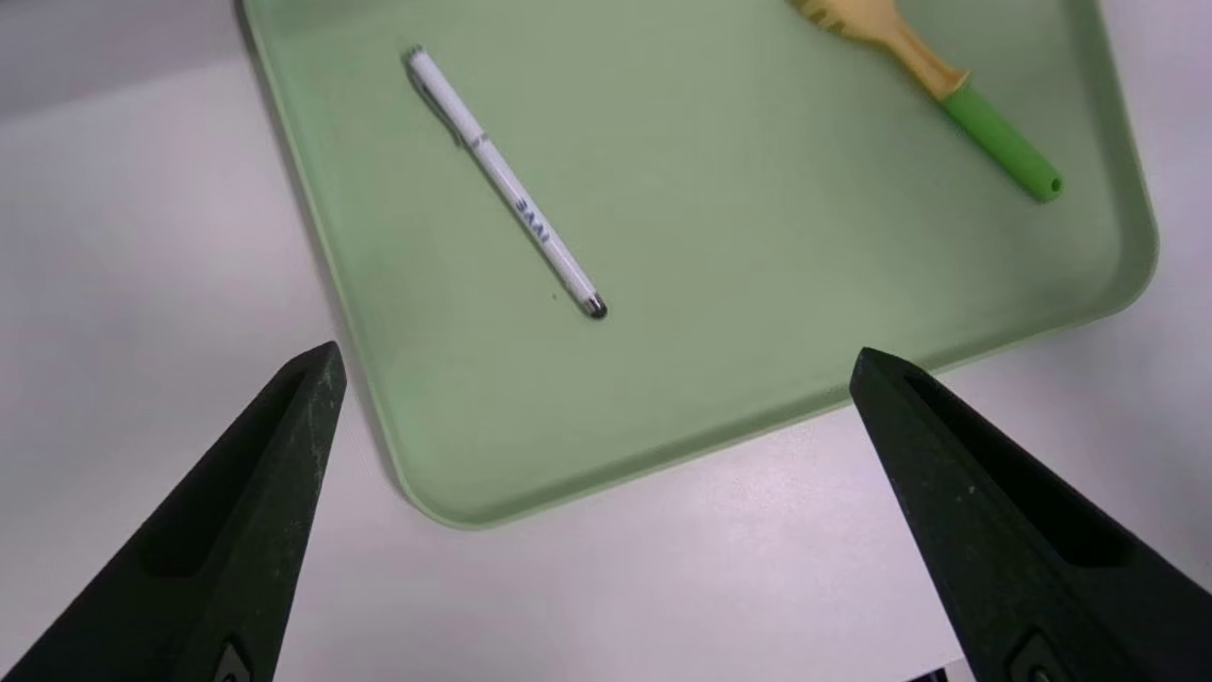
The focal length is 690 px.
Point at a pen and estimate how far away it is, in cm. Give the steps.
Position in the image: (503, 181)
Edges: (409, 52), (603, 318)
Span in pixels = √((603 − 409)² + (318 − 52)²) = 329 px
Actual span ≈ 14.0 cm
Distance from the camera = focal length × actual span ÷ span in pixels = 690 × 14.0 ÷ 329 = 29.4 cm
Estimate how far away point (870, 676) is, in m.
0.329
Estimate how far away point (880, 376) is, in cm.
11.2
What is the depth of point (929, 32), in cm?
32.7
